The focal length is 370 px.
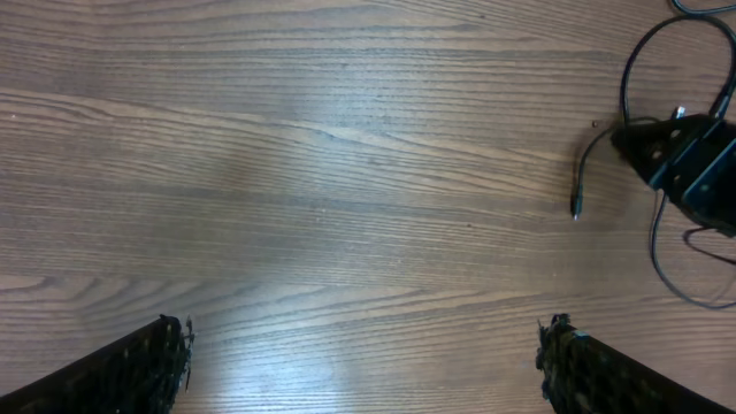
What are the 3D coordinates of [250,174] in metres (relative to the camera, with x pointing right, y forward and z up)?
(-0.114, 0.357, 0.032)

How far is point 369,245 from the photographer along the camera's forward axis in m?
0.39

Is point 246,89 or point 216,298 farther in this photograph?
point 216,298

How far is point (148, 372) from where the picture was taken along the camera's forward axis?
0.267ft

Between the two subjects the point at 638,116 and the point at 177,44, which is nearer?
the point at 177,44

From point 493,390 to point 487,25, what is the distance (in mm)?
416

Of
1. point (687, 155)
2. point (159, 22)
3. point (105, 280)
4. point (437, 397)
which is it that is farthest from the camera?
point (437, 397)

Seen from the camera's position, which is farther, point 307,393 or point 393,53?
point 307,393

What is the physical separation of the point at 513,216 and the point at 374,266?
6.61 inches

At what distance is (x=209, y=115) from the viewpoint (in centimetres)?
34.3

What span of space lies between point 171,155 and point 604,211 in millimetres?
478

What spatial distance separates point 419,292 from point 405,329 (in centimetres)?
4.4

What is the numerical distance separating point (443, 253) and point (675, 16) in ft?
1.26

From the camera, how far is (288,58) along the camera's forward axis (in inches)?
13.77

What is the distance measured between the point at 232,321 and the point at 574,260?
15.50 inches

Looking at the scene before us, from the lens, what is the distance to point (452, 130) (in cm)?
39.3

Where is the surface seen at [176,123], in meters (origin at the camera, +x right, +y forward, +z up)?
(-0.175, 0.338, 0.076)

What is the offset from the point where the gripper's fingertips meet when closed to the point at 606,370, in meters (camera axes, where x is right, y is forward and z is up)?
(0.048, -0.022, 0.001)

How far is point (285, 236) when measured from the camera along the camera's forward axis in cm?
37.3

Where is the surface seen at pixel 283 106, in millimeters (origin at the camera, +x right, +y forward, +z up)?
(-82, 355, 96)

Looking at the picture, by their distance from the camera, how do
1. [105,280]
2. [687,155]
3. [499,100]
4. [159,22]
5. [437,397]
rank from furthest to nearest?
[437,397], [499,100], [105,280], [159,22], [687,155]

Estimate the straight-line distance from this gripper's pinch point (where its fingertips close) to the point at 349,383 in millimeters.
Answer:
354

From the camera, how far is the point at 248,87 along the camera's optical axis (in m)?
0.35

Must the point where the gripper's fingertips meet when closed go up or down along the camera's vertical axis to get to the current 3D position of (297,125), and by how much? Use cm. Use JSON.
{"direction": "up", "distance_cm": 11.2}

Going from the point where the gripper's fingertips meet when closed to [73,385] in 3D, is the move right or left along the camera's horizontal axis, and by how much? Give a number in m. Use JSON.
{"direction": "left", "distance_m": 0.049}

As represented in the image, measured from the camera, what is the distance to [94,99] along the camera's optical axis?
12.68 inches

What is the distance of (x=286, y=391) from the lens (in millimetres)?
397
